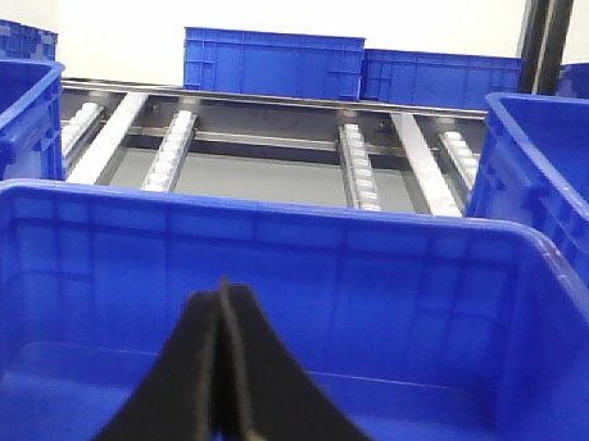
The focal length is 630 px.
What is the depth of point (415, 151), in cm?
93.6
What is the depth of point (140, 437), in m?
0.070
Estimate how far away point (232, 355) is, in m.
0.090
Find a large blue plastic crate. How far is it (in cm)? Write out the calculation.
Pixel: (227, 62)
Edges: (185, 58), (359, 69)
Span in pixels = √((359 - 185)² + (69 - 58)²) = 174 px
True span ≈ 39.7 cm
Distance = focal length · true span / span in pixels = 630 · 39.7 / 174 = 143.7 cm
